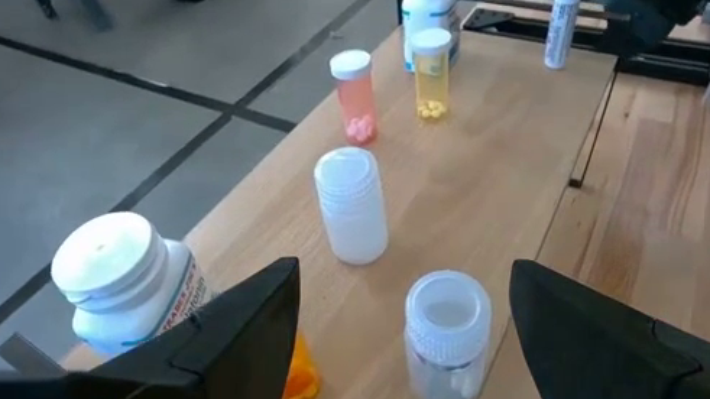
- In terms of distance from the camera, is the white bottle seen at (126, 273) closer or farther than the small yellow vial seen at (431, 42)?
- Closer
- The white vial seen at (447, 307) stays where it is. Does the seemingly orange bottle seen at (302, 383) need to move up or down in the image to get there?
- Up
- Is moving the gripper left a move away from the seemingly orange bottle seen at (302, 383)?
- No
